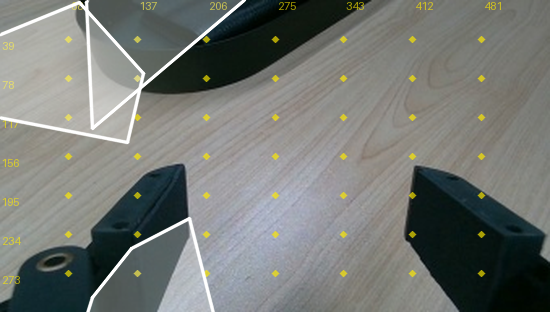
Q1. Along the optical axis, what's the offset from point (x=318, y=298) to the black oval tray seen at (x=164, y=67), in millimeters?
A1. Approx. 75 mm

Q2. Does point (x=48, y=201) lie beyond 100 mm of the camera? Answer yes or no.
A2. Yes

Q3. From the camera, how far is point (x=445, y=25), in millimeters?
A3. Approx. 266 mm

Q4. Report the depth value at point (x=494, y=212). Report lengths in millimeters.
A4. Approx. 75 mm

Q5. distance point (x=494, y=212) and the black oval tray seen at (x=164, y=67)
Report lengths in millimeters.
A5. Approx. 185 mm

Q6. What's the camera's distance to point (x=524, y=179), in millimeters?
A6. Approx. 167 mm

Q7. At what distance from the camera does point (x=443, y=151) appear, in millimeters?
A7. Approx. 181 mm

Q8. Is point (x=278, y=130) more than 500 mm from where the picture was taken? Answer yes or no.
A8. No

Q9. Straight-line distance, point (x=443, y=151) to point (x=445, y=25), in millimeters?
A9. Approx. 133 mm

